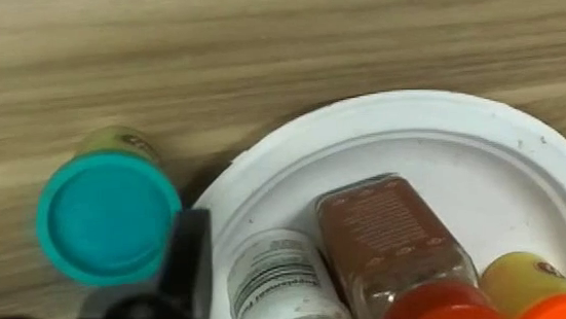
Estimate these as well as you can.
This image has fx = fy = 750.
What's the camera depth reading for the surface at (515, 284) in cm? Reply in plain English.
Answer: 31 centimetres from the camera.
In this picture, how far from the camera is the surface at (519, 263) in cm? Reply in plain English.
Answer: Estimated at 33 centimetres.
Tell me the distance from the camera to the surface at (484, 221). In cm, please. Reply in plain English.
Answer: Maybe 35 centimetres.
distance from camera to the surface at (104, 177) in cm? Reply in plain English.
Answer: The surface at (104, 177) sits about 26 centimetres away.
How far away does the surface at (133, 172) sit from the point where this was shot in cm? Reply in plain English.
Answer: It's 26 centimetres away.
